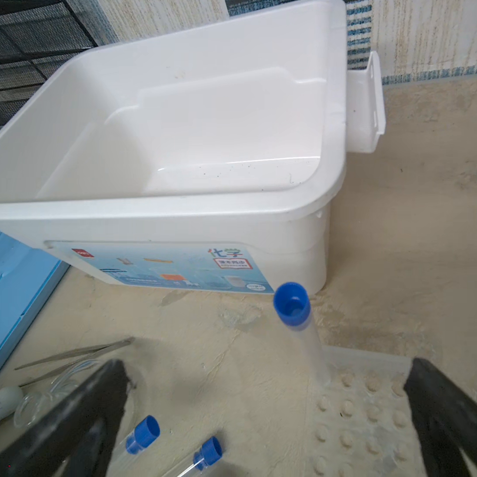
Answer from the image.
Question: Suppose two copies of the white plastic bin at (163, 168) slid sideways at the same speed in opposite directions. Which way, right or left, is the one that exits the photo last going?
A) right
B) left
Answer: A)

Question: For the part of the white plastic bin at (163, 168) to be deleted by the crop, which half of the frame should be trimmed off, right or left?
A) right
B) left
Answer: B)

